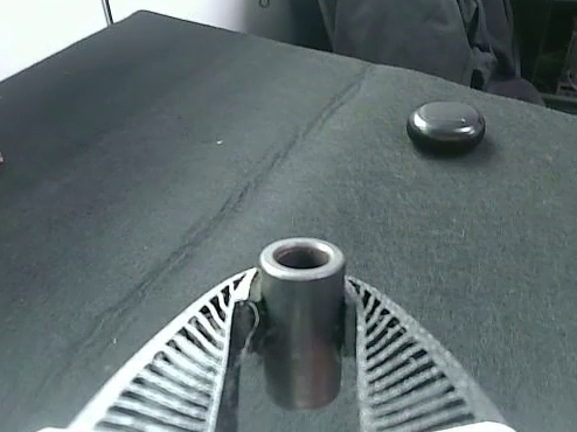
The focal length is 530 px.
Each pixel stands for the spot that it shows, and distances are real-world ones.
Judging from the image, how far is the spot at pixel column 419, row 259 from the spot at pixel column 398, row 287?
Around 2.4 cm.
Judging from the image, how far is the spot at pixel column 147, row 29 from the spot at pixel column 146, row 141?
Around 22.9 cm.
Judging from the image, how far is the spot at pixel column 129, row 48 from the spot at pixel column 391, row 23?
Around 41.2 cm.
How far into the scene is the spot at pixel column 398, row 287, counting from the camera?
Roughly 30.4 cm from the viewpoint.
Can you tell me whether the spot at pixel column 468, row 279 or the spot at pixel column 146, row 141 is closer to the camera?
The spot at pixel column 468, row 279 is in front.
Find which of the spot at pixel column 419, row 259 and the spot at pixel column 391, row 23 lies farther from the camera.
It would be the spot at pixel column 391, row 23.
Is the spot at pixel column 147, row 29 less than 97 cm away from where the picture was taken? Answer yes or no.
yes
